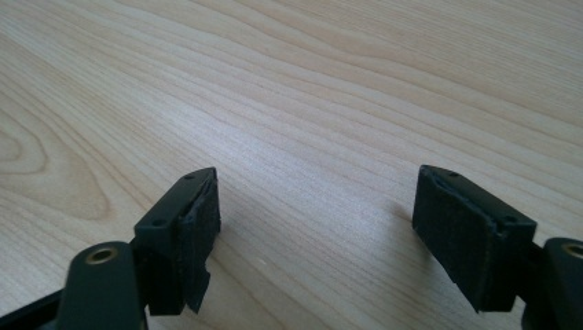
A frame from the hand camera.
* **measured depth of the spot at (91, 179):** 11.5 cm
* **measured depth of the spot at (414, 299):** 9.3 cm
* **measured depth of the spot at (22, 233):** 10.4 cm
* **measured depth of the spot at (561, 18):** 16.1 cm
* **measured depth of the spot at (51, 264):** 9.9 cm
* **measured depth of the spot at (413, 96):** 13.4 cm
